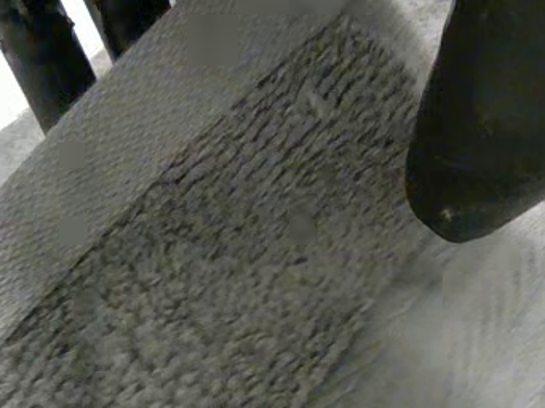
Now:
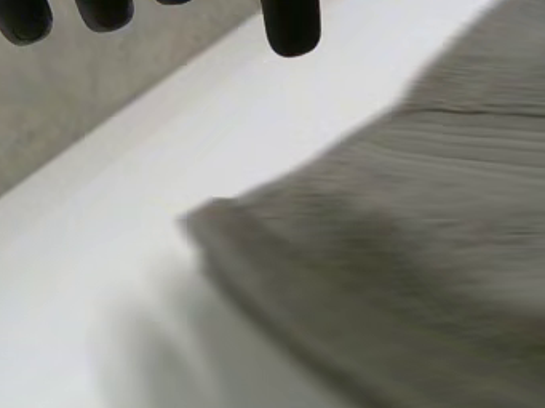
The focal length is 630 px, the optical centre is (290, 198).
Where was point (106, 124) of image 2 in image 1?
out of view
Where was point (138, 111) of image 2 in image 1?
out of view
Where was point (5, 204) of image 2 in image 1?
out of view
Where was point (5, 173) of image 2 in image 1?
out of view
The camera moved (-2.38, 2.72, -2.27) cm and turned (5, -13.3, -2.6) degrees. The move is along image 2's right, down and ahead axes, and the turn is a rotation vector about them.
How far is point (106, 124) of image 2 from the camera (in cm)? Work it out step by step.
Same point in image 1: out of view, so can't triangulate
Depth ≈ 59.5 cm
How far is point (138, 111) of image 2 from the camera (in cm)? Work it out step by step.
Same point in image 1: out of view, so can't triangulate
Depth ≈ 57.7 cm
